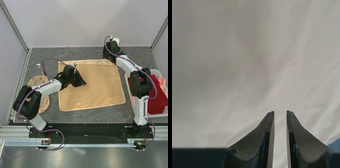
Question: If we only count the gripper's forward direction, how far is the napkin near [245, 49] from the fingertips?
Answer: around 6.2 cm

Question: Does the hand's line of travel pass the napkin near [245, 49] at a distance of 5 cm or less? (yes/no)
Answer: yes

